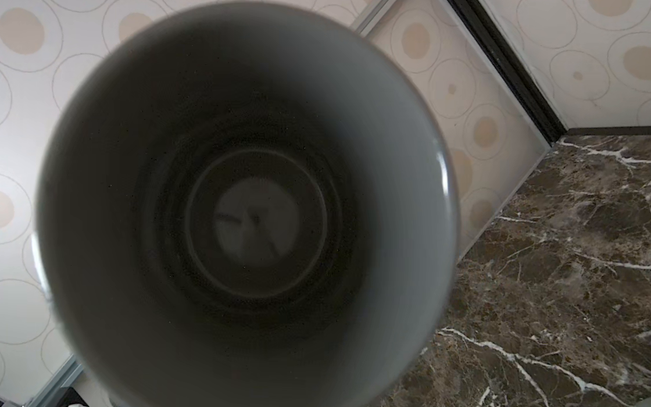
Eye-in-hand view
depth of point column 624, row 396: 411 mm
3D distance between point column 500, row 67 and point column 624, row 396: 564 mm
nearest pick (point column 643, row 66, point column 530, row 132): point column 643, row 66
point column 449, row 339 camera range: 644 mm
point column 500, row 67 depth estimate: 767 mm
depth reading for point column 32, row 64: 580 mm
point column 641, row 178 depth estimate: 576 mm
